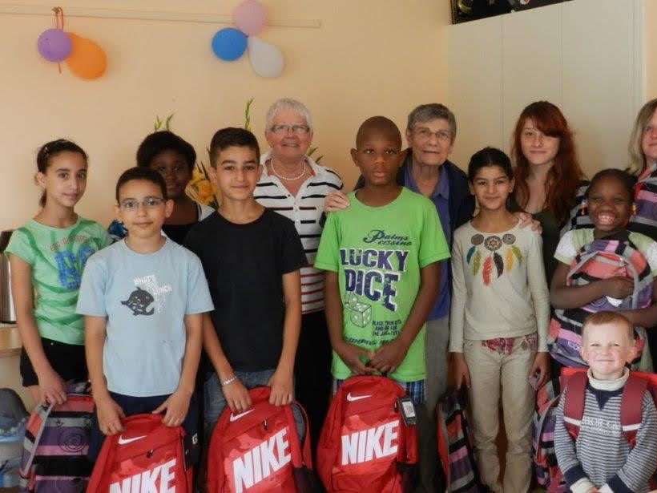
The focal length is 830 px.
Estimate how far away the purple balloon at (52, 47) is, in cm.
363.3
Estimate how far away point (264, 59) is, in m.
4.199
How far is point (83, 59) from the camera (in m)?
3.760
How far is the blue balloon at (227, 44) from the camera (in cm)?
407.4
